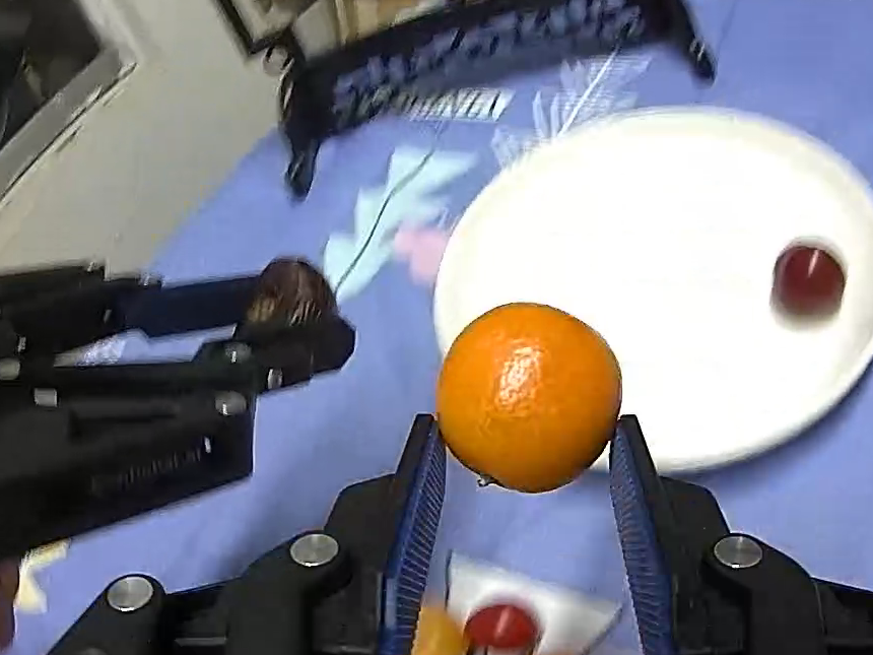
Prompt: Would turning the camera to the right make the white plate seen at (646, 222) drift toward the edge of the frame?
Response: no

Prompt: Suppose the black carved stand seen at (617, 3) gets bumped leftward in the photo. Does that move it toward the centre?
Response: yes

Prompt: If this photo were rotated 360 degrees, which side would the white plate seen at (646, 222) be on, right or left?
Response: right

